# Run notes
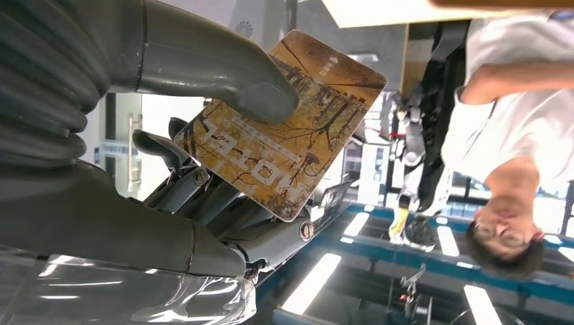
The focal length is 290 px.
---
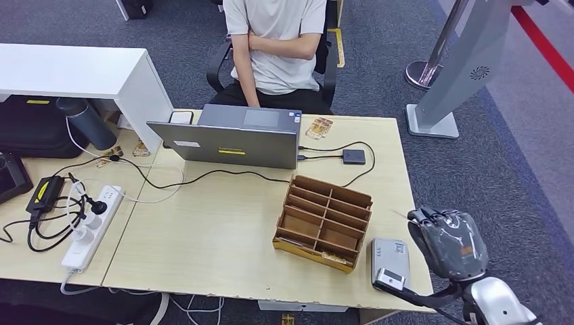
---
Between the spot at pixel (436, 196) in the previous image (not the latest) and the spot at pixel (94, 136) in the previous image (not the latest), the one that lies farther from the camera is the spot at pixel (94, 136) in the previous image (not the latest).
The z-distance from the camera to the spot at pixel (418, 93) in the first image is 181 centimeters.
